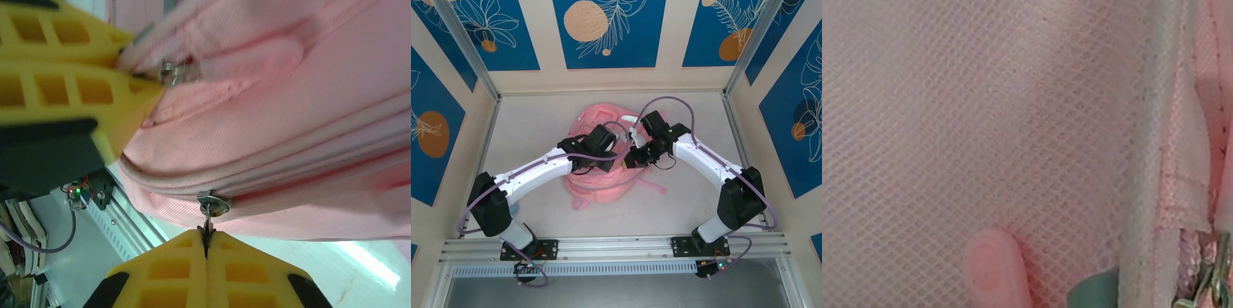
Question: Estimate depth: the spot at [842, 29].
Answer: 5.5 inches

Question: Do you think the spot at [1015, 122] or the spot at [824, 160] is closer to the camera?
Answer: The spot at [1015, 122]

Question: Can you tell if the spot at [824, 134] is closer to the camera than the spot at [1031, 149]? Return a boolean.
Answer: False

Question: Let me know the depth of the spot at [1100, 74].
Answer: 3.9 inches

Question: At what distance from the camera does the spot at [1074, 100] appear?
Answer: 4.1 inches

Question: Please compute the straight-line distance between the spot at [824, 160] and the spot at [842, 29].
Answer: 1.2 inches

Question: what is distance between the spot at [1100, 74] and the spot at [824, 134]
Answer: 2.7 inches

